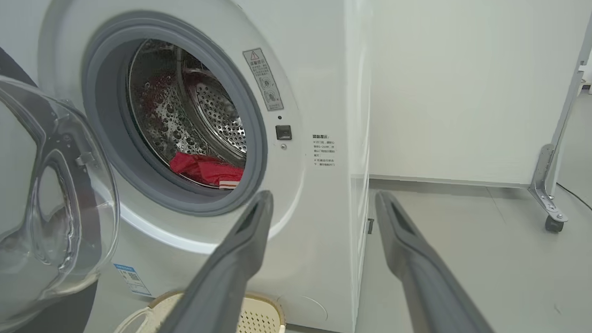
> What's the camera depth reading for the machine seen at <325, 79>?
roughly 31.5 cm
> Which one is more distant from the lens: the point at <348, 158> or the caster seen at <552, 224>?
the caster seen at <552, 224>
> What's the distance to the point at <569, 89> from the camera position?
roughly 70.2 cm
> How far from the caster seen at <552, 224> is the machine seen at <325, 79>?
roughly 87.5 cm
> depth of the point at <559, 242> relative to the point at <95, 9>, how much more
roughly 28.0 cm
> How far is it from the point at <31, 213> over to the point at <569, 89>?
roughly 117.1 cm
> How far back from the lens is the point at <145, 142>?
roughly 56.6 cm
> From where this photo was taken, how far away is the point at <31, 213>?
roughly 24.6 cm
